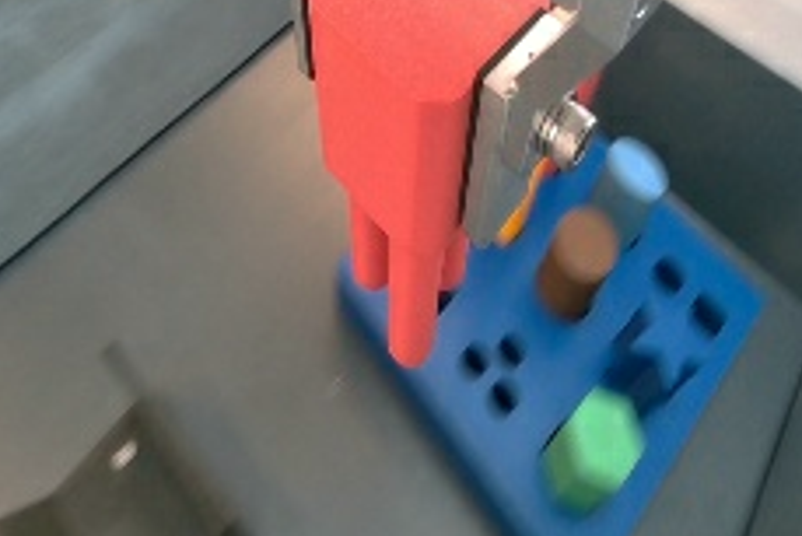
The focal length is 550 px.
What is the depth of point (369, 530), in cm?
37.5
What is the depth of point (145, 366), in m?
0.417
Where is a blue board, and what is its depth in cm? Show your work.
Position in the image: (502, 376)
Endpoints: (444, 447), (719, 253)
Apparent size = sqrt((719 - 444)^2 + (447 - 253)^2) = 337 px
Physical size: about 24.2 cm
Depth = focal length * physical size / apparent size = 550 * 24.2 / 337 = 39.5 cm
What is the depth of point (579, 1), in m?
0.096
